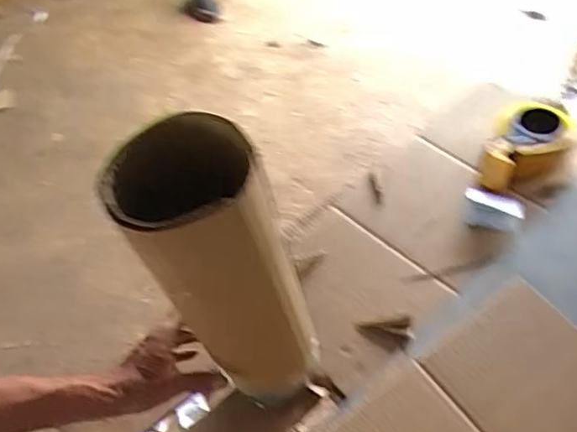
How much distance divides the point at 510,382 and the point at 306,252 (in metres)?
0.325

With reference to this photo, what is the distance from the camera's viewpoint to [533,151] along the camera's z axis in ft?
2.851

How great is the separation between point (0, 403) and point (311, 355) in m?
0.333

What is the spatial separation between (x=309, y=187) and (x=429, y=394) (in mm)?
1269

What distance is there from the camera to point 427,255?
0.864 meters

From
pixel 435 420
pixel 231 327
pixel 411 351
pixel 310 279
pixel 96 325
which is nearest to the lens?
pixel 231 327

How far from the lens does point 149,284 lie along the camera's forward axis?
1.720 m

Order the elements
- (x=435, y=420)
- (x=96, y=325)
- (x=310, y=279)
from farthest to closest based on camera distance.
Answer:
(x=96, y=325) → (x=310, y=279) → (x=435, y=420)

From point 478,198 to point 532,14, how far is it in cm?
167.6

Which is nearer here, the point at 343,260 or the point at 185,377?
the point at 185,377

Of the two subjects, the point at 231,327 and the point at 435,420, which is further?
the point at 435,420

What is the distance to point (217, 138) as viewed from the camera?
498mm

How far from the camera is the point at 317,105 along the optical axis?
2180mm

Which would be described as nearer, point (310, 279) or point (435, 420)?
point (435, 420)

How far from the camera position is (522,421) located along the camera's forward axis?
671 mm

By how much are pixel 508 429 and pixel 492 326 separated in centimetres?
13.2

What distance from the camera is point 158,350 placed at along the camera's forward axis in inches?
24.56

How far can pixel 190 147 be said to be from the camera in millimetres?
524

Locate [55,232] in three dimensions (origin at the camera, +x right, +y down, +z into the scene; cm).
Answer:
(-80.1, 5.8, 199.8)

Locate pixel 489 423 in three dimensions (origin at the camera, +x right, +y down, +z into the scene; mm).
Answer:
(234, 242, 676)

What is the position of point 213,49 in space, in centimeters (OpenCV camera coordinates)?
(-35.7, -79.8, 277.3)

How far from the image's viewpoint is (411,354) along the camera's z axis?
29.45 inches

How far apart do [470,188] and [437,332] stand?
0.796 feet
